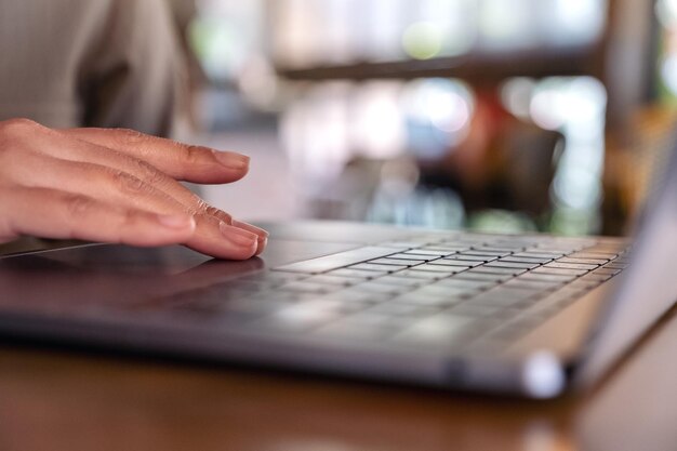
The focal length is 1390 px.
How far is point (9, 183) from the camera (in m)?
0.509
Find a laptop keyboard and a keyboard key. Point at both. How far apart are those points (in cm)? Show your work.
Laptop keyboard: pixel (419, 289), depth ≈ 41.9 cm
Keyboard key: pixel (339, 260), depth ≈ 48.5 cm
Gap in the image plane ≈ 2.5 cm
Depth gap = 48.5 - 41.9 = 6.6 cm
Total distance = sqrt(gap in the image plane^2 + depth gap^2) = sqrt(2.5^2 + 6.6^2) = 7.1 cm
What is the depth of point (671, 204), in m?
0.384
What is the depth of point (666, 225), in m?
0.383
